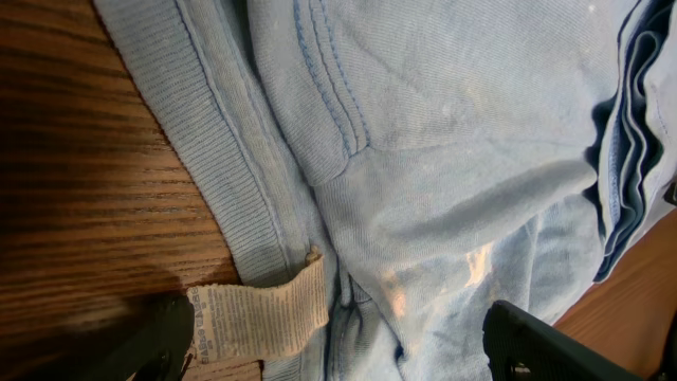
remaining gripper advance to the paper tag at [257, 323]?

0.3 in.

Where do I need to move, side to side and up and down, to be pointing at the paper tag at [257, 323]?
A) 1.0 in to the right and 0.5 in down B) 1.0 in to the left and 0.5 in down

B)

Shift needed to aim at the blue cloth at [431, 137], excluding any forward motion?
A) 1.4 in to the left and 1.3 in down B) 1.4 in to the right and 1.3 in down C) 1.4 in to the right and 1.3 in up D) 1.4 in to the left and 1.3 in up

C)

What is the projected distance from the fingertips to the blue cloth at [431, 137] along the approach direction?
A) 3.1 in B) 2.1 in

B)

